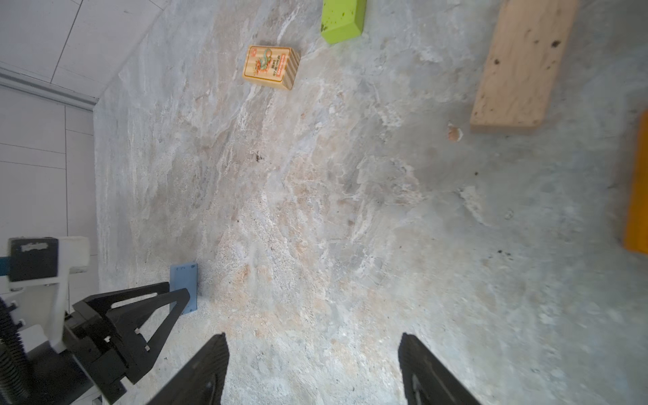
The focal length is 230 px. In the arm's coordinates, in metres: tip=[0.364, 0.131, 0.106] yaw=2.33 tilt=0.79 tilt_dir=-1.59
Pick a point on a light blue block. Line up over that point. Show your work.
Light blue block: at (183, 279)
Spot straight below the gripper: (380, 296)
Offset right in the picture: about -0.248 m
Offset up in the picture: about -0.010 m, ignoring height (the point only appears above the landing spot because of the viewpoint)
Picture right, in the arm's axes = (cos(yaw), sin(yaw)) = (cos(2.33), sin(2.33)) = (-0.688, 0.725)
Picture up, in the arm's axes = (-sin(yaw), cos(yaw)) = (-0.725, -0.688)
Move = offset right * picture right + offset up * picture up = -0.248 * (-0.688, 0.725) + (-0.010) * (-0.725, -0.688) = (0.178, -0.173) m
Goal = tip + move = (0.364, 0.131) + (0.178, -0.173) = (0.542, -0.042) m
Length of the move = sqrt(0.178^2 + (-0.173)^2) = 0.248 m
Lined up before moving (within 0.02 m)? 0.248 >= 0.02, so no
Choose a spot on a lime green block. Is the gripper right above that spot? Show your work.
Lime green block: at (343, 13)
Spot straight below the gripper: (380, 296)
Offset right in the picture: about -0.016 m
Offset up in the picture: about 0.196 m
Picture right, in the arm's axes = (cos(yaw), sin(yaw)) = (cos(2.33), sin(2.33)) = (-0.688, 0.725)
Picture up, in the arm's axes = (-sin(yaw), cos(yaw)) = (-0.725, -0.688)
Move = offset right * picture right + offset up * picture up = -0.016 * (-0.688, 0.725) + 0.196 * (-0.725, -0.688) = (-0.131, -0.146) m
Goal = tip + move = (0.364, 0.131) + (-0.131, -0.146) = (0.233, -0.015) m
Length of the move = sqrt((-0.131)^2 + (-0.146)^2) = 0.196 m
Lined up (within 0.02 m)? 0.196 >= 0.02, so no
